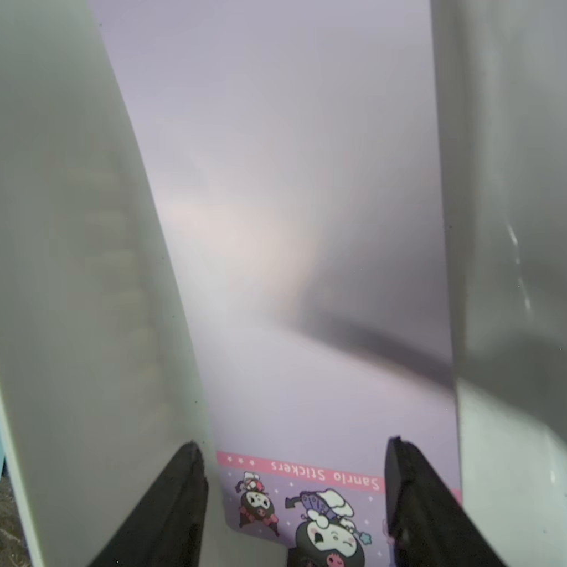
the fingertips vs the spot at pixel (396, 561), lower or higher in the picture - higher
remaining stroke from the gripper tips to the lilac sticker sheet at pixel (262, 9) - 5 centimetres
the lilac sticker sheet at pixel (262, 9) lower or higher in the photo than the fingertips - higher
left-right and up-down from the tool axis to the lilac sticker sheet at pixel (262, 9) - left 1 centimetre, then up 10 centimetres
